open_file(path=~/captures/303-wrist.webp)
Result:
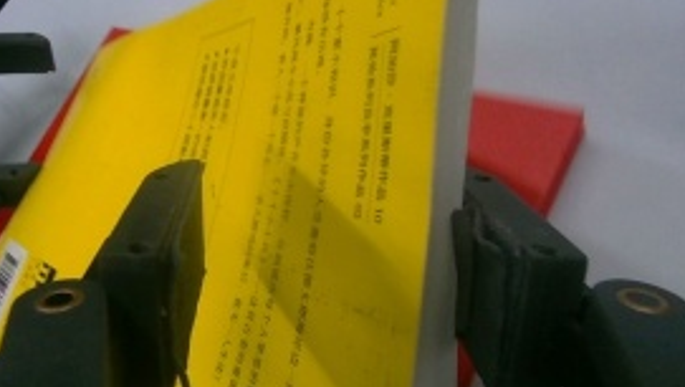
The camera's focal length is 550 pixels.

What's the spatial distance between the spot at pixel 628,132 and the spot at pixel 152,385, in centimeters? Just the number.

13.8

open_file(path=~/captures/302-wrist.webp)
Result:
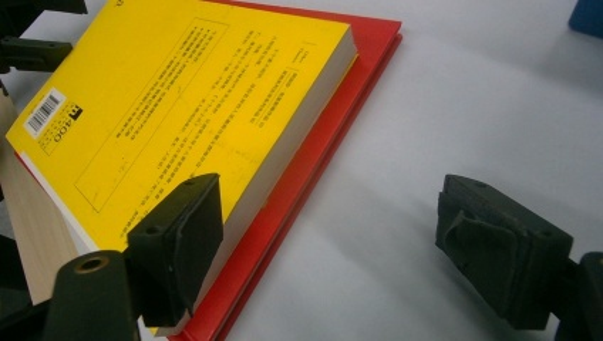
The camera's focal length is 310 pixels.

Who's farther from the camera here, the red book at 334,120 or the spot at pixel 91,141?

spot at pixel 91,141

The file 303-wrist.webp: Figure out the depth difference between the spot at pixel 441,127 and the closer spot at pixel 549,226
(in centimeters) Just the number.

2.7

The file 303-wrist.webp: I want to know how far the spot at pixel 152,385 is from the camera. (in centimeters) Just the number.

7.1

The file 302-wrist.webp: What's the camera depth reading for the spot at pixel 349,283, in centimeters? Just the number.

11.9

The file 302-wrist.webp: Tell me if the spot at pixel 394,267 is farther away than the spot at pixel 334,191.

Nope.

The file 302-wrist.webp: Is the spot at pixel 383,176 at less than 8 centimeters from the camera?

Nope.

